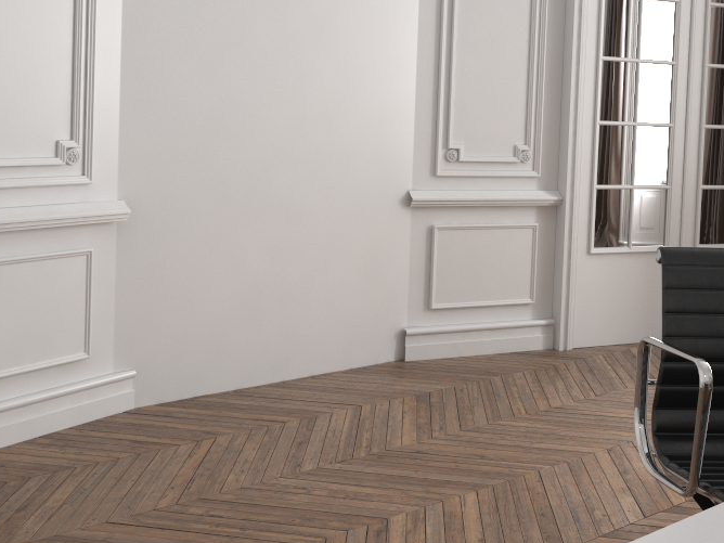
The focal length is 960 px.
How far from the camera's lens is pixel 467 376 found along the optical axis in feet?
14.6

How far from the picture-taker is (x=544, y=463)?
3.40m

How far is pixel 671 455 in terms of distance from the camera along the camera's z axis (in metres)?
2.00

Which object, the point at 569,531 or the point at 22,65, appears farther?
the point at 22,65

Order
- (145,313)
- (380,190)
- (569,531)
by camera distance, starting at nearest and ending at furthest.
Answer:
1. (569,531)
2. (145,313)
3. (380,190)

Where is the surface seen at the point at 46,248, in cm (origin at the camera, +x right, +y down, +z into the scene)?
(-112, -8, 346)

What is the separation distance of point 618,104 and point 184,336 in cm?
251

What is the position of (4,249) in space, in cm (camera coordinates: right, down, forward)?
(-121, -8, 333)

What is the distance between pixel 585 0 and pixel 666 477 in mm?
3300

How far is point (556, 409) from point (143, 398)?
166cm

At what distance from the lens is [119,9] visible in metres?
3.55

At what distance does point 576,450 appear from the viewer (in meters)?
3.53

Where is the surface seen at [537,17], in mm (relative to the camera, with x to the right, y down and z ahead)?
(879, -1268, 4670)

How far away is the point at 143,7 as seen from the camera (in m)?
3.61

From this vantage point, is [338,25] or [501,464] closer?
[501,464]

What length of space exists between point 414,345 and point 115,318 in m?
1.51

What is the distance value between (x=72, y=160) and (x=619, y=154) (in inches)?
110

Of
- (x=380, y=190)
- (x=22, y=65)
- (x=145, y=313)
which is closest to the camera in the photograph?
(x=22, y=65)

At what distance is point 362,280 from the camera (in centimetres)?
447

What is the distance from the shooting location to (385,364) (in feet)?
15.1

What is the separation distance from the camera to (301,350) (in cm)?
432

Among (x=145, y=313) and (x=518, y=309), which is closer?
(x=145, y=313)

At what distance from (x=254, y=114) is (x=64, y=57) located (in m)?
0.85
